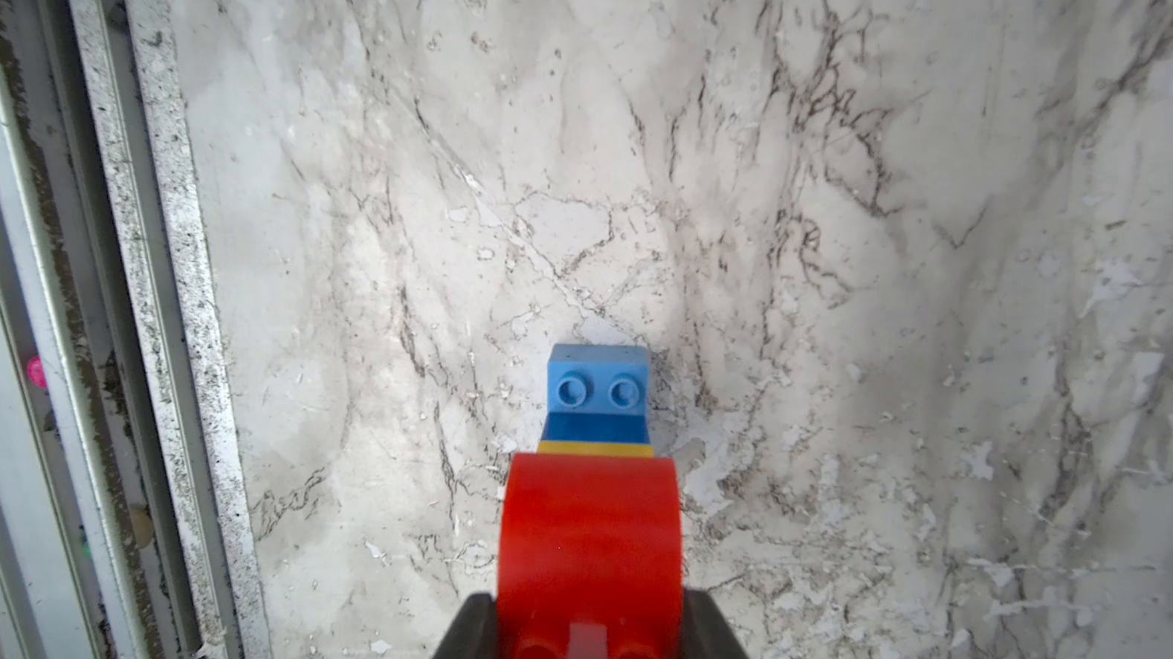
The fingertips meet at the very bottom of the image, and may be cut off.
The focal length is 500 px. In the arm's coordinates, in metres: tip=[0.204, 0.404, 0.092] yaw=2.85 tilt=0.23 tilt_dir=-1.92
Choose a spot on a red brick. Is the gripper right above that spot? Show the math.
Red brick: at (587, 531)
Going straight down, the gripper lands at: (577, 626)
Error right in the image ≈ 0.001 m
Error up in the image ≈ 0.023 m
Image right, in the arm's axes = (cos(yaw), sin(yaw)) = (cos(2.85), sin(2.85)) = (-0.958, 0.287)
Image up, in the arm's axes = (-sin(yaw), cos(yaw)) = (-0.287, -0.958)
Move = error right × image right + error up × image up = 0.001 × (-0.958, 0.287) + 0.023 × (-0.287, -0.958) = (-0.008, -0.022) m
New position = tip + move = (0.204, 0.404) + (-0.008, -0.022) = (0.196, 0.382) m
Distance to move = √((-0.008)² + (-0.022)²) = 0.023 m
Lined up (within 0.02 m)? 0.023 ≥ 0.02, so no
